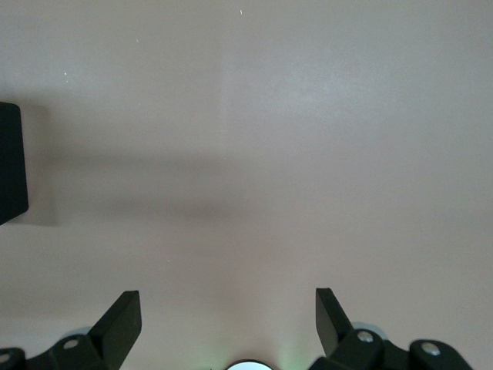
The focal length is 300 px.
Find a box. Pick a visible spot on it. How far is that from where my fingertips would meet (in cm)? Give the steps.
Where the fingertips would meet: at (228, 294), depth: about 16.4 cm
Box: at (12, 161), depth: about 57.7 cm
Ahead = object depth - fingertip depth = 57.7 - 16.4 = 41.3 cm
Right of the fingertips: about -45.0 cm
Down from the fingertips: about -10.8 cm
Total distance = sqrt(ahead^2 + right^2 + down^2) = sqrt(41.3^2 + (-45.0)^2 + (-10.8)^2) = 62.0 cm
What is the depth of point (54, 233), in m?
0.655
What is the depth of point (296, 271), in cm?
64.7
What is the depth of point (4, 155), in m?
0.556
